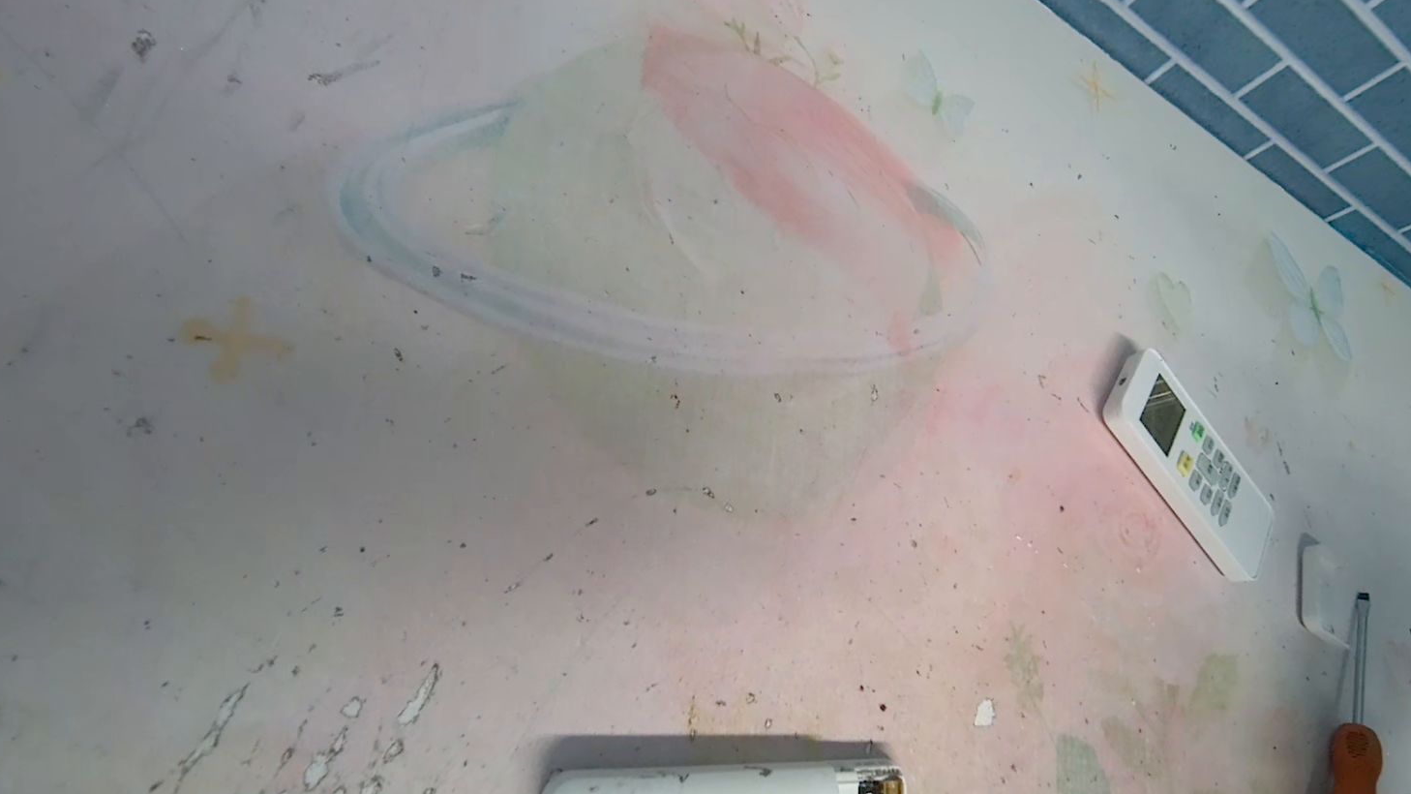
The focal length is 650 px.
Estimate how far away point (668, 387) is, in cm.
24.1
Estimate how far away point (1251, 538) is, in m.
0.373
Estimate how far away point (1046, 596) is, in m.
0.310
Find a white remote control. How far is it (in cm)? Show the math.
Location: (1182, 453)
Endpoints: (1120, 373), (1261, 558)
Size in pixels = √((1261 − 1120)² + (558 − 373)²) = 233 px
Real size ≈ 13.5 cm
Depth = focal length × real size ÷ size in pixels = 650 × 13.5 ÷ 233 = 37.7 cm
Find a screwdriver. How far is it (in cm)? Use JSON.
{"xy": [1356, 751], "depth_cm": 38.2}
